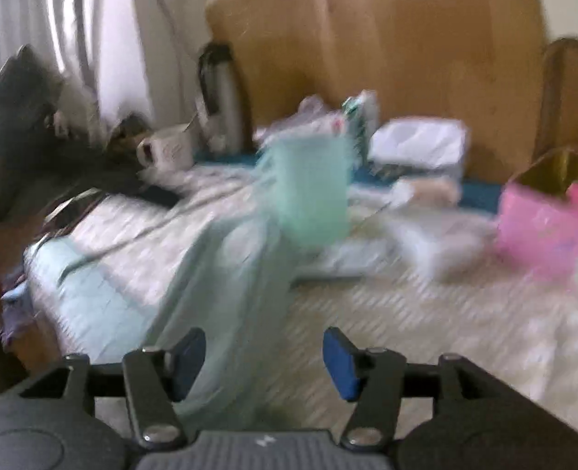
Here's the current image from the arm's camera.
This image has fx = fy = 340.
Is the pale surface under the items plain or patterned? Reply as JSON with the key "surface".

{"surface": "patterned"}

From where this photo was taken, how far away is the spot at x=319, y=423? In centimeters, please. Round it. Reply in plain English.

The camera is separated from the spot at x=319, y=423 by 17 centimetres.

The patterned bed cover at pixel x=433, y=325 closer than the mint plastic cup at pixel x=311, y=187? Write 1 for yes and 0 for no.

1

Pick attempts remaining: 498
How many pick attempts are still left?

498 pick attempts

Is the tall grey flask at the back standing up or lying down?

standing upright

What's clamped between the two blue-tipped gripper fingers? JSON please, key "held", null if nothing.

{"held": null}

